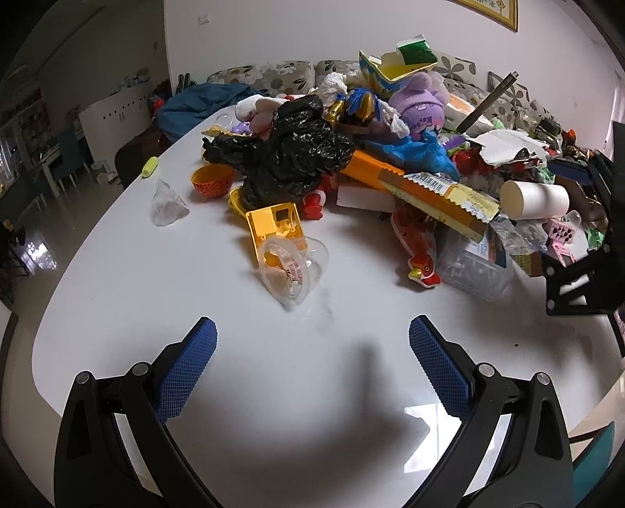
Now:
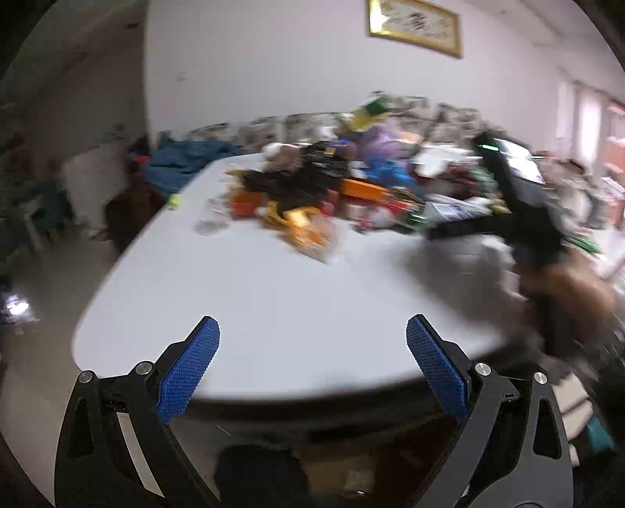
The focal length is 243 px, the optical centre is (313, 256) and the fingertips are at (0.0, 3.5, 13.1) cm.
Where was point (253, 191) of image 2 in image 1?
[221, 164]
